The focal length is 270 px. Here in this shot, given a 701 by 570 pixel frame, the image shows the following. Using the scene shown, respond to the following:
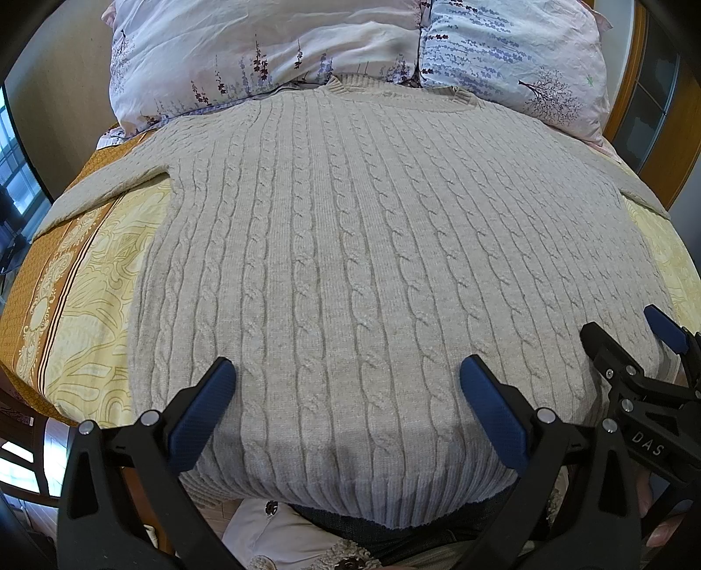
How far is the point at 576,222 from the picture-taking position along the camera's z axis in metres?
0.167

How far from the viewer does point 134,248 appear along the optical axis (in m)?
0.153

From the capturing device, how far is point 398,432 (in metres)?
0.095

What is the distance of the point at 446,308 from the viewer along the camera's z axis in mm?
124

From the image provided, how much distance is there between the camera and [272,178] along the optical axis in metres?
0.183

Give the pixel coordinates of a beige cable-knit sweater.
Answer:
[350,245]

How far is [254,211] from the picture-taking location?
160mm

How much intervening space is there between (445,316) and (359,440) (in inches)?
2.70

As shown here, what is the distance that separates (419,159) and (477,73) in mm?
254

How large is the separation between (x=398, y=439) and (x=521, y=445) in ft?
0.163

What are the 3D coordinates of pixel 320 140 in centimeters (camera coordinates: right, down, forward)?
(-2.5, -13.1, 21.5)

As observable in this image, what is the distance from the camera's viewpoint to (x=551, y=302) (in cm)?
12.6

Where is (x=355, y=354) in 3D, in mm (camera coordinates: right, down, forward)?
(3, 29, 112)

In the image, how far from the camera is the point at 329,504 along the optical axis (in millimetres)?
86

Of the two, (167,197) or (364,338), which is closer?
(364,338)

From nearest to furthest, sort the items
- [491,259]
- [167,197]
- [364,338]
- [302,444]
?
[302,444], [364,338], [491,259], [167,197]

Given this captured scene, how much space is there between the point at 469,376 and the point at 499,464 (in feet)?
0.150

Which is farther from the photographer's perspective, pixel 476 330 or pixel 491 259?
pixel 491 259
